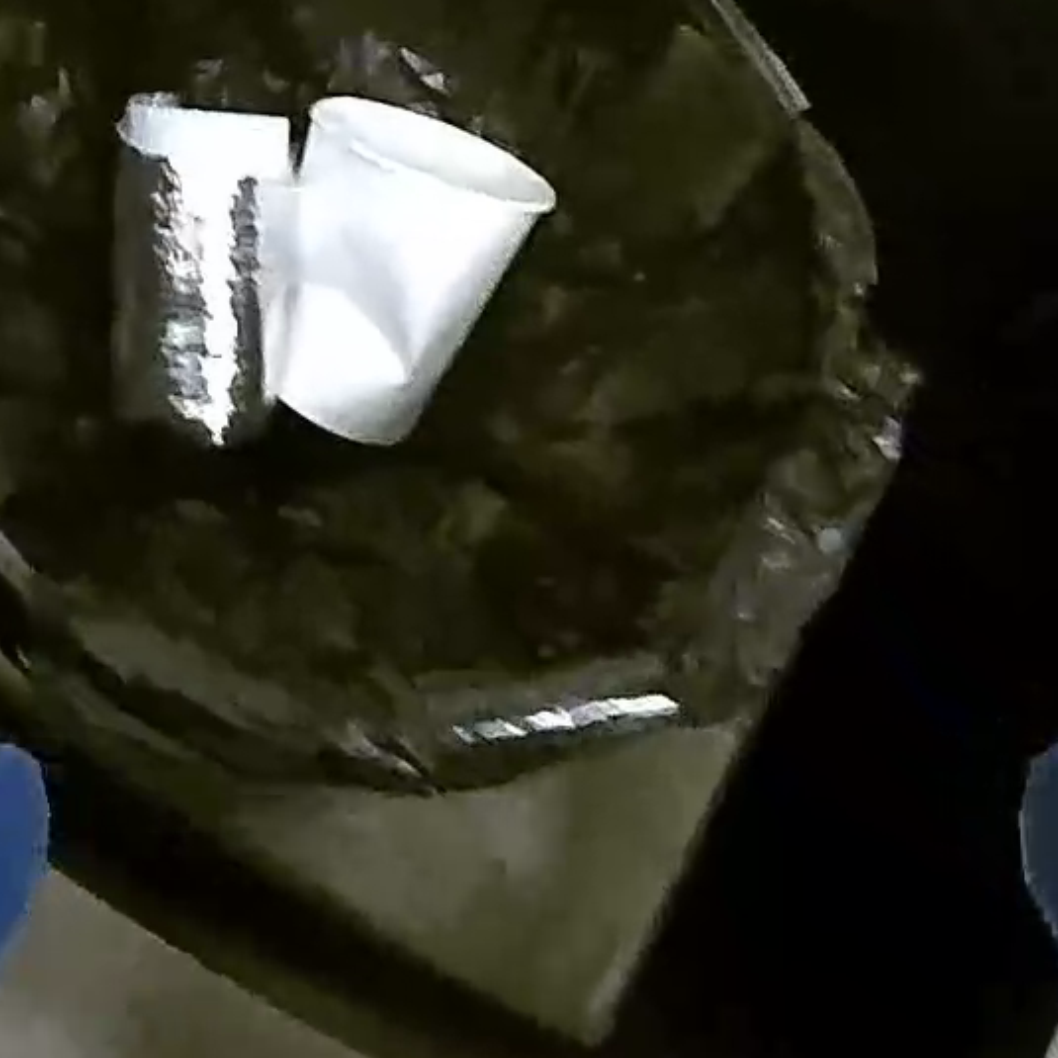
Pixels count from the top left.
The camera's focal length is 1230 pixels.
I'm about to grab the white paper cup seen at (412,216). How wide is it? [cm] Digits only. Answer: 6
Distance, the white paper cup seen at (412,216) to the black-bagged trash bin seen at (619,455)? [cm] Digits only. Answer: 9
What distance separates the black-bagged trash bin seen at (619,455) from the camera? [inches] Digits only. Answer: 14
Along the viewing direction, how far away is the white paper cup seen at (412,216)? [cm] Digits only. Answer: 34
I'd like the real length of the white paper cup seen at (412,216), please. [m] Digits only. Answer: 0.10
